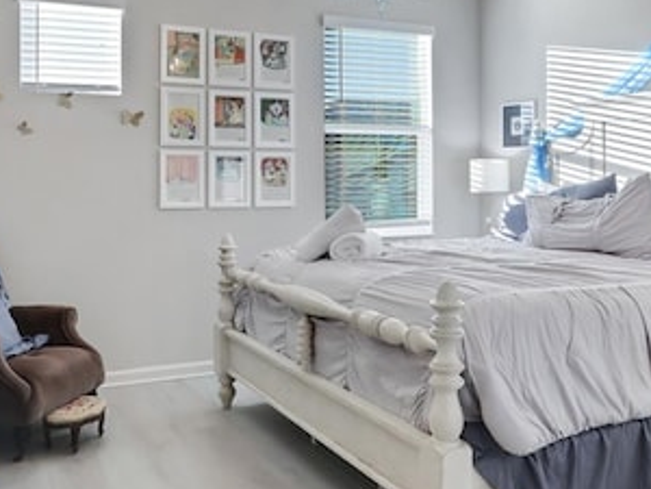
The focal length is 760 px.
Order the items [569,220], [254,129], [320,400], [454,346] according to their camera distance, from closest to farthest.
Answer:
1. [454,346]
2. [320,400]
3. [569,220]
4. [254,129]

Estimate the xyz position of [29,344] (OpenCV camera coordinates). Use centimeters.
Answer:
(-144, 48, 369)

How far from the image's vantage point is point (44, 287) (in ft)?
14.1

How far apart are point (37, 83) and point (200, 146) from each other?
1021 mm

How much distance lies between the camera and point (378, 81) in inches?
207

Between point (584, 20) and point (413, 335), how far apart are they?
10.4ft

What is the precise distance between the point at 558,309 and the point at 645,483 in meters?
0.66

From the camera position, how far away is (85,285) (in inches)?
173

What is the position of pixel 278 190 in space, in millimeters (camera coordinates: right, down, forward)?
(-309, -358, 4940)

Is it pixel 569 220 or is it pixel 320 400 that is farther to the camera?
pixel 569 220

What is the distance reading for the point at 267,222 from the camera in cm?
494

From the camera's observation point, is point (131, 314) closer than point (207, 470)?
No

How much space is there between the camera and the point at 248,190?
4838 mm

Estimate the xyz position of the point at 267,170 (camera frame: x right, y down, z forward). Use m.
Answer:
(-0.38, -0.48, 4.89)

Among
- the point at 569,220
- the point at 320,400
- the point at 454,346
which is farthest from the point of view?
the point at 569,220

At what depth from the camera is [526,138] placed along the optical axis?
5188 millimetres

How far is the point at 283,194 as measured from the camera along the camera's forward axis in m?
4.96

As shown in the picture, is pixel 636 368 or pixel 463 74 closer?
pixel 636 368

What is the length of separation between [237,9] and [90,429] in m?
2.62

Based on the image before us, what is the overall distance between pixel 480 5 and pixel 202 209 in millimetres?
2623

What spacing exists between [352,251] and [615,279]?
109 centimetres

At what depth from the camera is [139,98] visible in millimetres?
4457

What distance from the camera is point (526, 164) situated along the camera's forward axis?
17.4ft
